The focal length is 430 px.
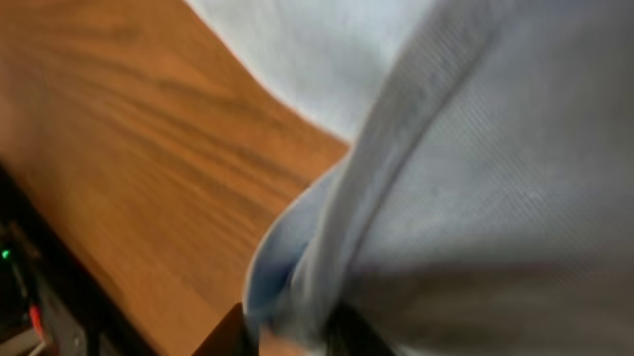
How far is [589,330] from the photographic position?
0.10 metres

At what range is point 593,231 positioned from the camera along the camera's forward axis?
0.10m

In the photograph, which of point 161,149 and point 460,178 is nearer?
point 460,178

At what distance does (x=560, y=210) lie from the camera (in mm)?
99

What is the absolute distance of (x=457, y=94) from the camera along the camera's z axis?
0.336ft

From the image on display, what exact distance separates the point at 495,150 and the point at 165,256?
19.0cm

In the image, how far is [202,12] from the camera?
0.509ft

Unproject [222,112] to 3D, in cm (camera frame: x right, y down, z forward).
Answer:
(-3.9, -2.7, 17.3)

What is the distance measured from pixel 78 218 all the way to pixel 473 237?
27.8 cm

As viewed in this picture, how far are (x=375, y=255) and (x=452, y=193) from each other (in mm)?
25

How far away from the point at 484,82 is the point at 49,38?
252mm

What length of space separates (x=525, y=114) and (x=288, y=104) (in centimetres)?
7.6

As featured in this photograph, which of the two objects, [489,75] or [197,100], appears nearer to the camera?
[489,75]

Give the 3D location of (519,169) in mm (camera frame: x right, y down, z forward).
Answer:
(46, -2, 101)

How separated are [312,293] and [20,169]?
346 millimetres

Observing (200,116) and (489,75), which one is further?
(200,116)

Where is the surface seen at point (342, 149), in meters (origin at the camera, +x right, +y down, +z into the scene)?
(0.008, -0.009, 0.143)

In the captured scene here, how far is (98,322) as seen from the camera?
29.8 centimetres

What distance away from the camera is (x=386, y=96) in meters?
0.11

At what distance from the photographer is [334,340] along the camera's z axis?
85 mm

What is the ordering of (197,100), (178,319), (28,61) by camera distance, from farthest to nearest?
(28,61), (178,319), (197,100)

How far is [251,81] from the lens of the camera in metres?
0.16

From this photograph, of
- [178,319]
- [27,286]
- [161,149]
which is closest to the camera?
[161,149]
